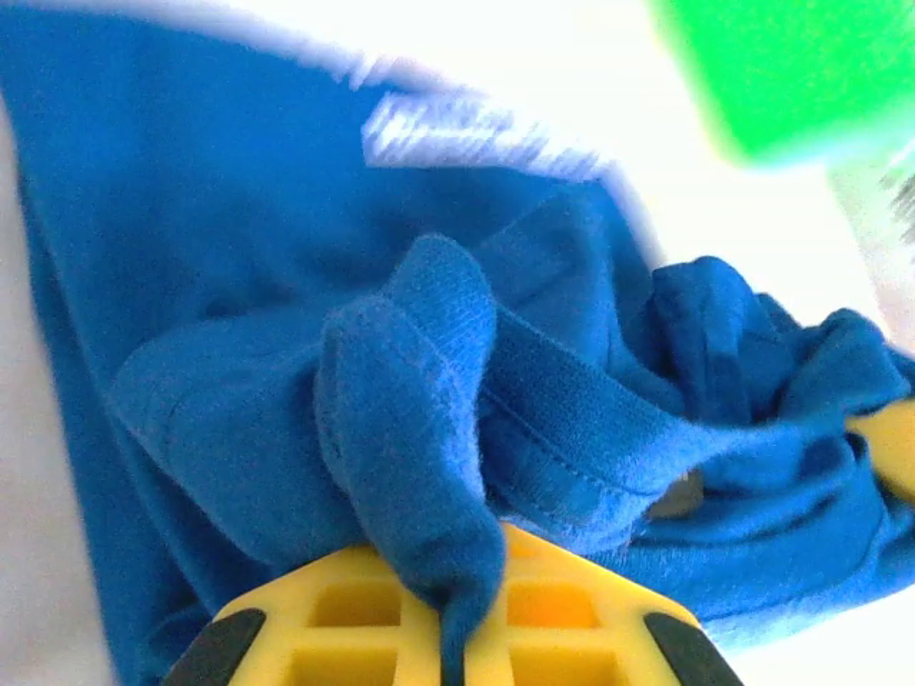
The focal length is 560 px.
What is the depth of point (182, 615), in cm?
12.8
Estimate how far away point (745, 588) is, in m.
0.15
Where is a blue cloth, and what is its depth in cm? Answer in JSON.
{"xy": [532, 378], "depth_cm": 8.7}
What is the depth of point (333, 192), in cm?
19.3
